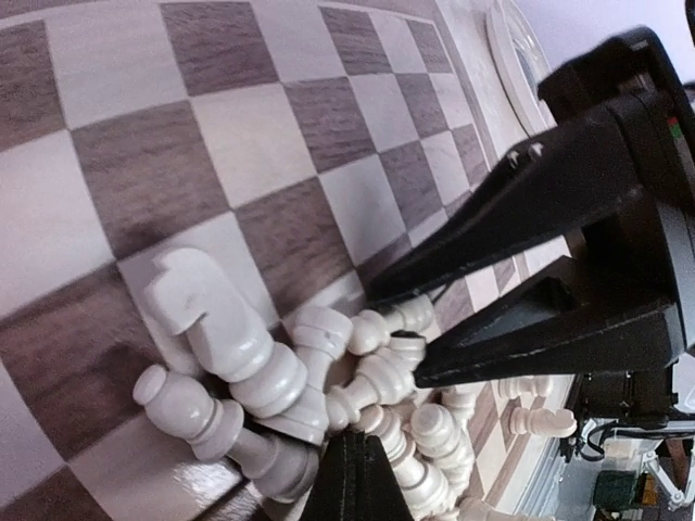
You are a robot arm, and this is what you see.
For the fallen knight located at (206, 314) versus the spot at (249, 221), the deeper object is the spot at (249, 221).
The spot at (454, 75) appears at a camera distance of 185mm.
Measured point to point, the spot at (454, 75) and the spot at (381, 207) are 110mm apart.
Between the spot at (381, 207) and the spot at (266, 358), the lens is nearest to the spot at (266, 358).
The estimated depth of the spot at (159, 134) from the camera is 76mm.
The range from the camera to the spot at (266, 382) is 74mm.
From the lens, the spot at (186, 17) is about 81mm away.
